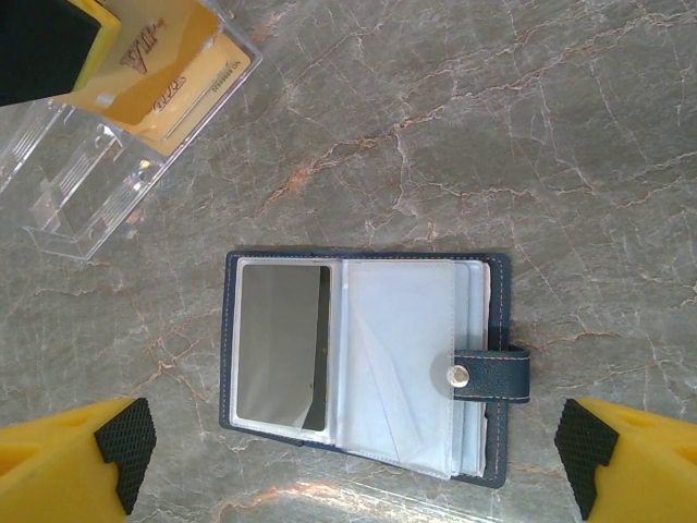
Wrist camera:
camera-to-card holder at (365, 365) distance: 8.3 in
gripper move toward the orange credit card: left by 3.9 in, up by 2.7 in, forward by 7.8 in
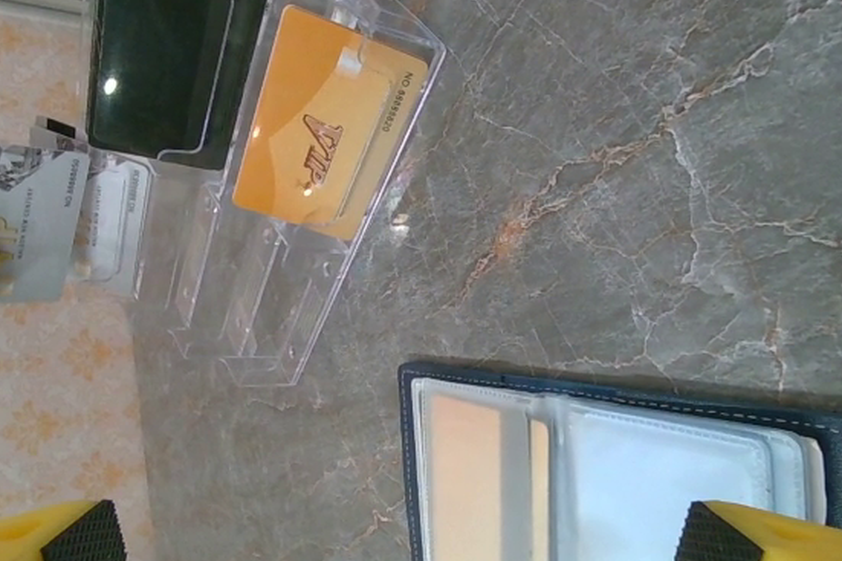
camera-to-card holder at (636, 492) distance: 6.2 in
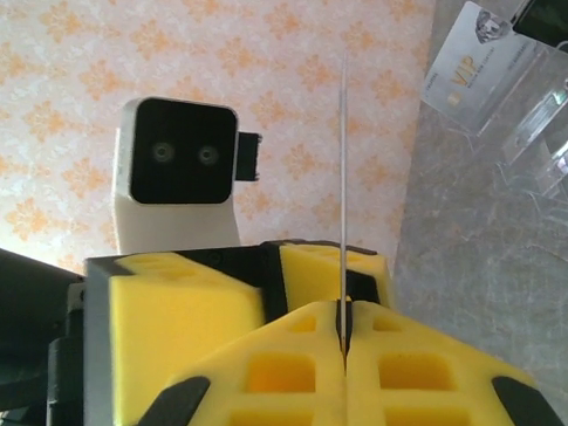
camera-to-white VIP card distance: 12.6 in
